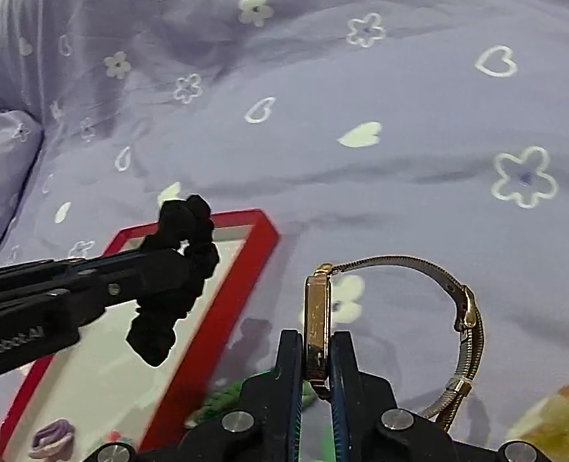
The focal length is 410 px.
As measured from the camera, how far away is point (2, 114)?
737 mm

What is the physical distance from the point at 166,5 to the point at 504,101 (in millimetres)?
433

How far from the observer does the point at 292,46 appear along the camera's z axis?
1.436 feet

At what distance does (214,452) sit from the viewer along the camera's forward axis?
7.0 centimetres

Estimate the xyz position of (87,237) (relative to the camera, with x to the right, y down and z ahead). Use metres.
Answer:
(-0.262, 0.008, 0.493)

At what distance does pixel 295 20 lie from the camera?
1.415 feet

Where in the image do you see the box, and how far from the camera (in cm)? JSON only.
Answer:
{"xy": [263, 236], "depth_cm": 30.1}

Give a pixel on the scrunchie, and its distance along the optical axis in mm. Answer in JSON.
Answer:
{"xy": [177, 286], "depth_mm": 193}

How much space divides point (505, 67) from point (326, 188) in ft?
0.636

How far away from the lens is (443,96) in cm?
31.0

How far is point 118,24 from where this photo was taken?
50.1 centimetres

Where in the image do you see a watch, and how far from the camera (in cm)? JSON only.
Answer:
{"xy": [319, 319], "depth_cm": 12.4}

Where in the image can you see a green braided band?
(223,401)

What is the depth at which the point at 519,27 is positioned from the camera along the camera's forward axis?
0.297 meters

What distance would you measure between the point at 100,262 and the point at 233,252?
0.554 ft

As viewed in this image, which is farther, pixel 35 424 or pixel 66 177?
pixel 66 177

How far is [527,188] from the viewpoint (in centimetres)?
21.9

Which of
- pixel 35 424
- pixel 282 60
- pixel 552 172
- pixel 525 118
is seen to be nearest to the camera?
pixel 552 172

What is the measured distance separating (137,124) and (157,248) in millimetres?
410

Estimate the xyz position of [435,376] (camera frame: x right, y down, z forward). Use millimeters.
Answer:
(75, 73, 183)

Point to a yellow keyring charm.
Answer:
(566, 428)

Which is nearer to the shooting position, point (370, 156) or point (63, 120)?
point (370, 156)
